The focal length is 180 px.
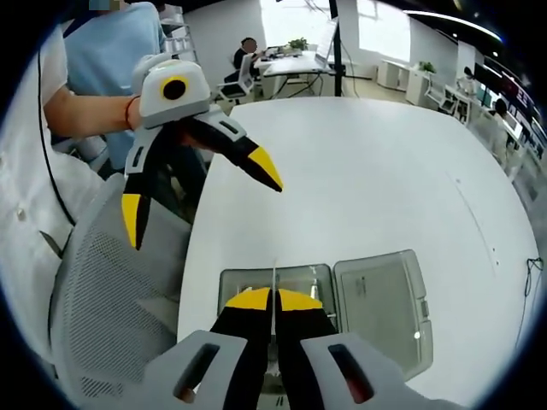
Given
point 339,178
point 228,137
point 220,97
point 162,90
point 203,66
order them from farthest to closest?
point 203,66 → point 220,97 → point 339,178 → point 228,137 → point 162,90

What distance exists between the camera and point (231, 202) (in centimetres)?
30.1

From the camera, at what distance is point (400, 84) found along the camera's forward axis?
2.809 metres

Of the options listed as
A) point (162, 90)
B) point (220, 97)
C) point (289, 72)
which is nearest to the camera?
point (162, 90)

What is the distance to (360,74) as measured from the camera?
3327 millimetres

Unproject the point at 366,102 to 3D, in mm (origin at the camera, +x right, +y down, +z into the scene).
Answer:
(348, -402, 535)

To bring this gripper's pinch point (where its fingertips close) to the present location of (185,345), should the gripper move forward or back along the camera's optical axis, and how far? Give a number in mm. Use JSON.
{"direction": "back", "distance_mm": 81}

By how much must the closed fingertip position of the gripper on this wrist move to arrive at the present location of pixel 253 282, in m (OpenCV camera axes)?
(-0.027, 0.018, 0.058)

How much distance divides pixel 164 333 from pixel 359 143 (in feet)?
1.735

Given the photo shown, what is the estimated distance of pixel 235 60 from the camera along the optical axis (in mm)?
2353

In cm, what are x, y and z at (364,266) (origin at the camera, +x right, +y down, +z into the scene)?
(10.2, 6.6, 17.8)

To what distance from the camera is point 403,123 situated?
430 mm

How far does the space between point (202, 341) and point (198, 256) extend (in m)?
0.213

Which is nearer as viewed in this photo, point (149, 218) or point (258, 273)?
point (258, 273)

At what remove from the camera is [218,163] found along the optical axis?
14.84 inches

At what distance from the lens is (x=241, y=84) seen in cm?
175.5

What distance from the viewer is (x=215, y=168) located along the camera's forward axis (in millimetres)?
367

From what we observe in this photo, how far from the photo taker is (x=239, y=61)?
235.8 cm

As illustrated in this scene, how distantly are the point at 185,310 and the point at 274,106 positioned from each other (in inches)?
24.27

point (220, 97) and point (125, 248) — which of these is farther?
point (220, 97)

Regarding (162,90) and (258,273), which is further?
(258,273)

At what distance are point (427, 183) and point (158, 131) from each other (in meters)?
0.461

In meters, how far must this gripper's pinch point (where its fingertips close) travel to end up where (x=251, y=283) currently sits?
0.067

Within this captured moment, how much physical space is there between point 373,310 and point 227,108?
2.715 m

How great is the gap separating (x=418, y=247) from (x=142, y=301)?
41.8 centimetres

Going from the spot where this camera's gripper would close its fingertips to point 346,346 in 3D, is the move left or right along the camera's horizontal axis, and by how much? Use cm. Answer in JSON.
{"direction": "right", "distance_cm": 2.2}

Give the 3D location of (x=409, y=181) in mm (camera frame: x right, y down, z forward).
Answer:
(269, -54, 283)
